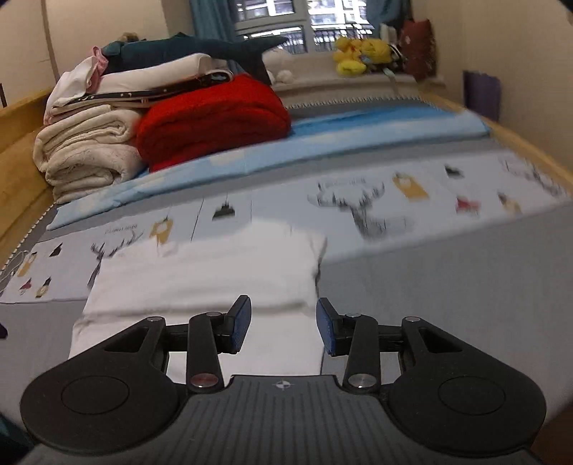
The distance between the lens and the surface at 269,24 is 1632 mm.
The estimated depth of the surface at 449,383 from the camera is 49 mm.
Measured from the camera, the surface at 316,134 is 906 mm away.
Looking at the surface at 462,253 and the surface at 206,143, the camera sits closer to the surface at 462,253.
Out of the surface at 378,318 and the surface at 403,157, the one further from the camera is the surface at 403,157.
